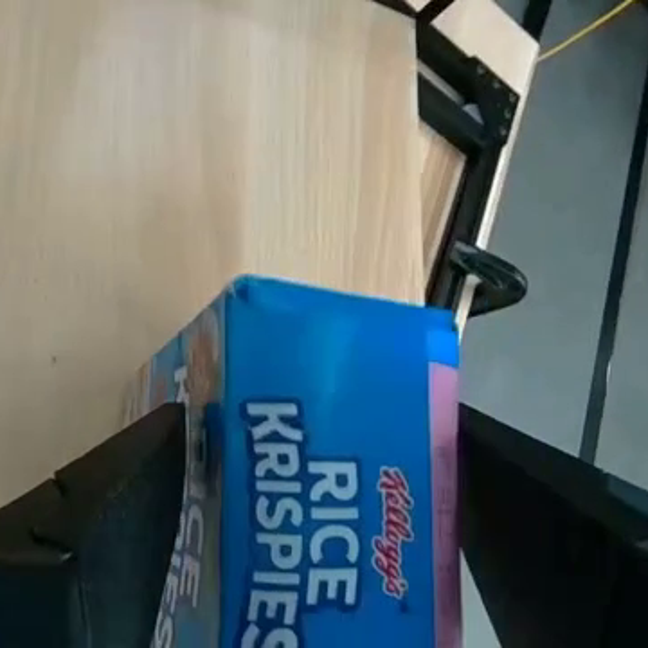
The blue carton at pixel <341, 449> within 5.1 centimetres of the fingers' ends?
yes
